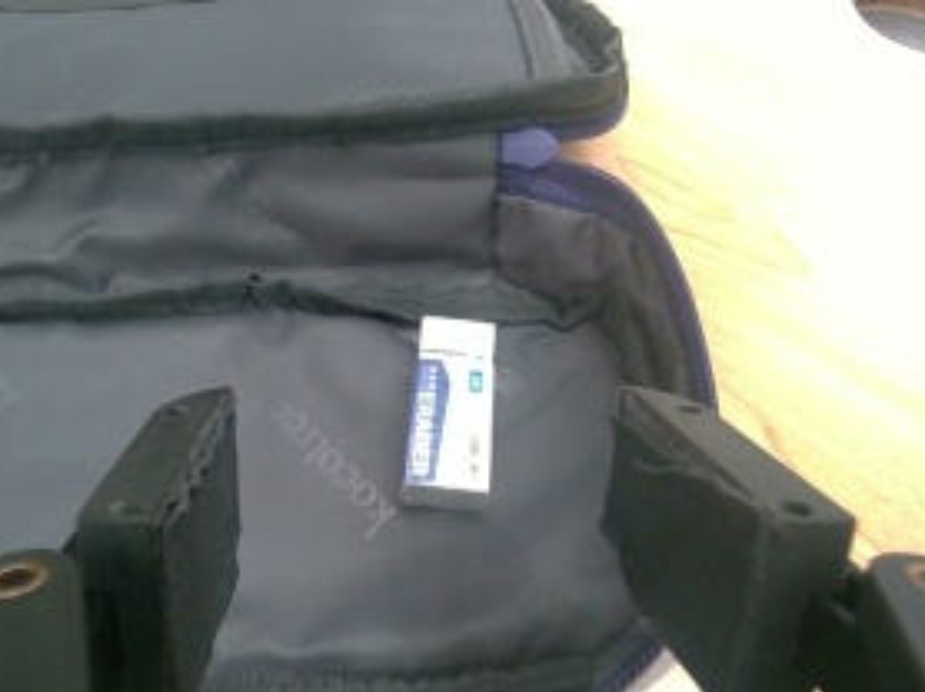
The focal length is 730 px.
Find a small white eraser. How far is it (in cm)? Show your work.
Pixel: (450, 410)
Opposite edges: (412, 411), (489, 414)
Span in the image = √((489 − 412)² + (414 − 411)²) = 77 px
Actual span ≈ 1.6 cm
Distance from the camera = focal length × actual span / span in the image = 730 × 1.6 / 77 = 15.2 cm
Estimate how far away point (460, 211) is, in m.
0.177
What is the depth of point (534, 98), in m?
0.168
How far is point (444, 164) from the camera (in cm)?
17.4
